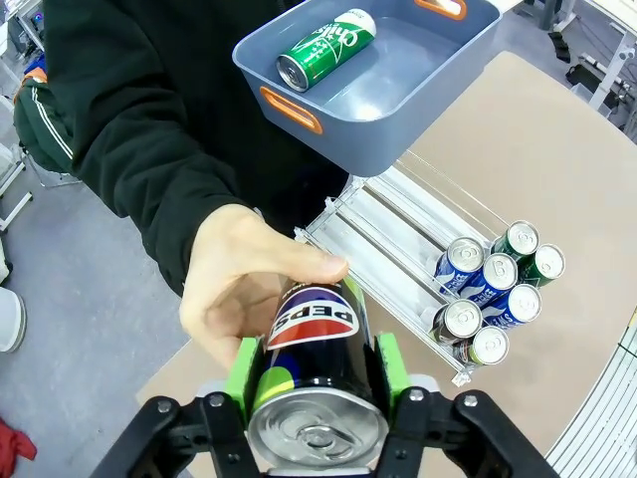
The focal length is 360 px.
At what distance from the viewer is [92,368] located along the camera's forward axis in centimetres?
146.9

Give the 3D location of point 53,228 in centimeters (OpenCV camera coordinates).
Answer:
(-169.2, -8.0, 182.5)

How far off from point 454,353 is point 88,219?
6.784 feet

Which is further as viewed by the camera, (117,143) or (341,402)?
(117,143)

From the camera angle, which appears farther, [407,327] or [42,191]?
[42,191]

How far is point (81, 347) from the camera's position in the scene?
151.7 centimetres

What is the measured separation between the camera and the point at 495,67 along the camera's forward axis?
75.2cm

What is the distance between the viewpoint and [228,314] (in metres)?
0.22

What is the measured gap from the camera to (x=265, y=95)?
344 mm

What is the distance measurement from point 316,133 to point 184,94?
0.688 feet

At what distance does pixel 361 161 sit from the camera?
12.88 inches

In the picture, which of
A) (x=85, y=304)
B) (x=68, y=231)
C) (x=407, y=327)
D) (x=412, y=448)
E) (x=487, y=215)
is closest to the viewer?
(x=412, y=448)

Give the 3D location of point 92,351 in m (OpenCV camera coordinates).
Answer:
(-1.162, 0.560, 1.506)

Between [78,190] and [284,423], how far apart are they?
94.49 inches

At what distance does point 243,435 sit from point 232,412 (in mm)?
10

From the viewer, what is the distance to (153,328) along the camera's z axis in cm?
153.6

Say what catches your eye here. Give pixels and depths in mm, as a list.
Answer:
- Pepsi can (312, 345): 123 mm

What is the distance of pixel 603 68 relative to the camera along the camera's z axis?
177.2cm
